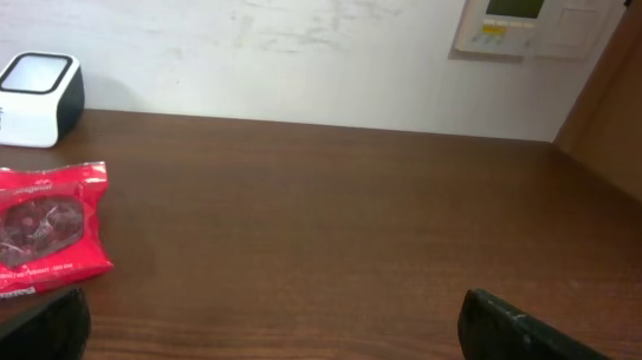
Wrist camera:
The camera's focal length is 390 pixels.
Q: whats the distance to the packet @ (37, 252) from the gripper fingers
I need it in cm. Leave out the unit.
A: 26.8
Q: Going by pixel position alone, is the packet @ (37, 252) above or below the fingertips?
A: above
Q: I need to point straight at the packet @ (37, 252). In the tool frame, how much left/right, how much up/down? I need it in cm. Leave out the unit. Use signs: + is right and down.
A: -18.1, 10.9
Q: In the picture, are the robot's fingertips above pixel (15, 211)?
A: no
